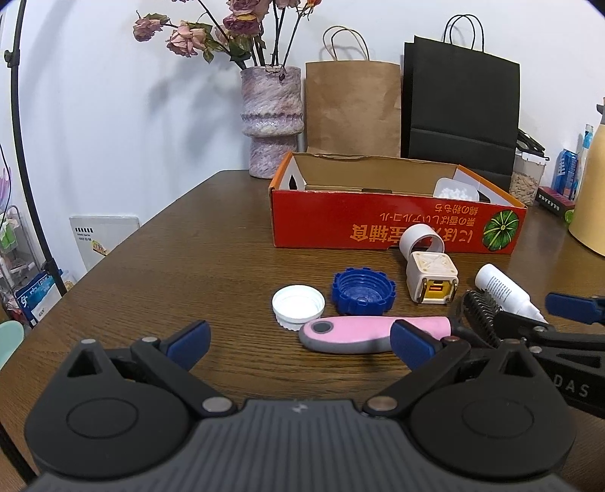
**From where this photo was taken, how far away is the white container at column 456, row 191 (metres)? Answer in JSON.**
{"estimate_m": 0.352}

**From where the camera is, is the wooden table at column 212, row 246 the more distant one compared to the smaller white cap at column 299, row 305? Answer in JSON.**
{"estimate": true}

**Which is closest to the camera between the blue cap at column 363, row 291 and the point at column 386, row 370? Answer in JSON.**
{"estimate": "point at column 386, row 370"}

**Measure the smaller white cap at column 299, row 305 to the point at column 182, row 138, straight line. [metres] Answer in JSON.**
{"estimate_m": 0.667}

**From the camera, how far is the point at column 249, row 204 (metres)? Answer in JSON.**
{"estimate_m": 0.456}

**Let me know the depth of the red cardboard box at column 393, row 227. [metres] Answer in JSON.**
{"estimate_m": 0.305}

